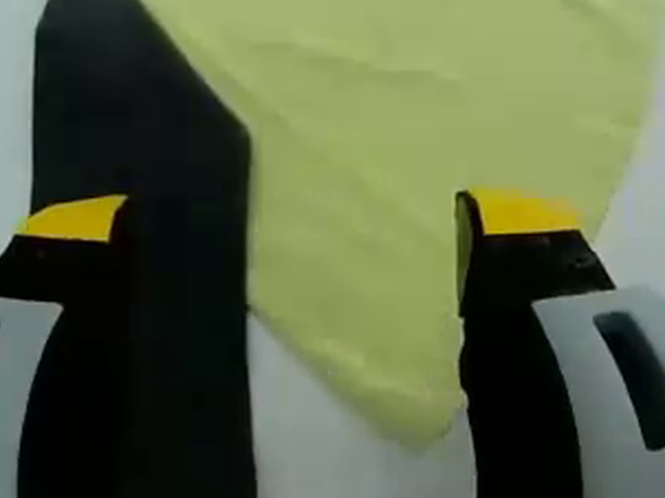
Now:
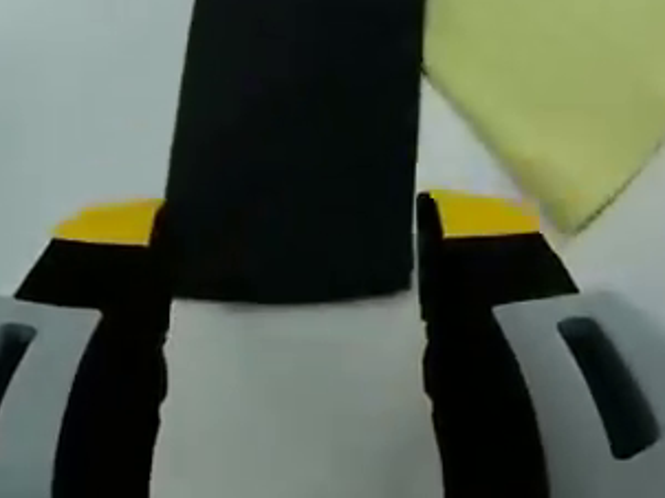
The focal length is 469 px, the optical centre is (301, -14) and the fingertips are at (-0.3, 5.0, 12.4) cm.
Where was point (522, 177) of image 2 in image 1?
[368, 411]
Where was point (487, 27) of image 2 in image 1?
[316, 252]
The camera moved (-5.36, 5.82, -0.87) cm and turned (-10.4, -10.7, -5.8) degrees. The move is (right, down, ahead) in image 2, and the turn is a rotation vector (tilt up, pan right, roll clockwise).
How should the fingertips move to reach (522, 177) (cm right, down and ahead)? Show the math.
Match in image 1: (368, 411)
Lens distortion: too large to triangulate
Depth by eye ≈ 14.7 cm
Right of the camera ≈ 8.1 cm
Down from the camera ≈ 7.0 cm
Offset = (right, down, depth) - fingertips = (8.1, 7.0, 14.7) - (-0.3, 5.0, 12.4) = (8.4, 2.0, 2.3) cm
Is that point where the fingertips would close? no
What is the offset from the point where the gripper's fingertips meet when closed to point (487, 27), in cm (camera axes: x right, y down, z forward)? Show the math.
Match in image 1: (316, 252)
Lens distortion: too large to triangulate
Depth by eye ≈ 19.1 cm
Right of the camera ≈ 8.1 cm
Down from the camera ≈ 1.8 cm
Offset = (right, down, depth) - fingertips = (8.1, 1.8, 19.1) - (-0.3, 5.0, 12.4) = (8.4, -3.2, 6.7) cm
Is that point where the fingertips would close? no
